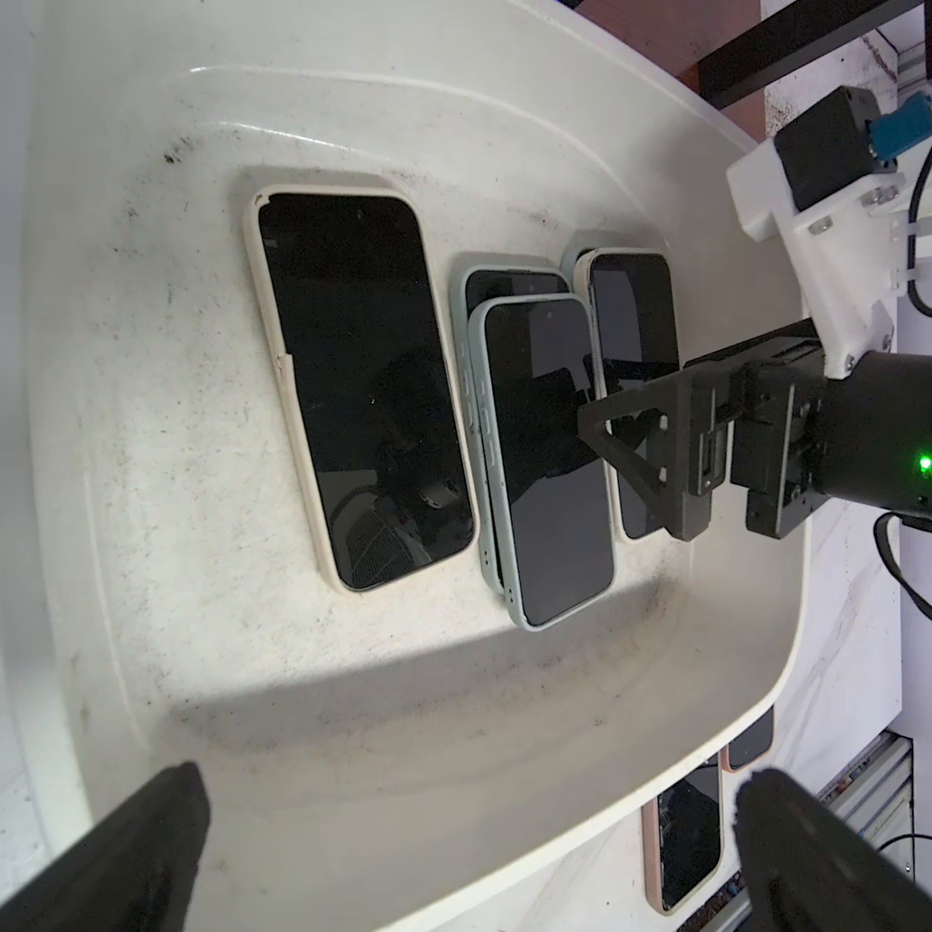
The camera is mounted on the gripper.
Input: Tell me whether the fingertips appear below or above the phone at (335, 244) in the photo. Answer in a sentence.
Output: In the photo, the fingertips are below the phone at (335, 244).
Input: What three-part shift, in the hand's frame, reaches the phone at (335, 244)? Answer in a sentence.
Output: It needs 5.7 centimeters to the left, 6.9 centimeters up and 17.4 centimeters forward.
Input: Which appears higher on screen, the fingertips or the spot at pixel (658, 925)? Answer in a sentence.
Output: In the image, the fingertips appear higher than the spot at pixel (658, 925).
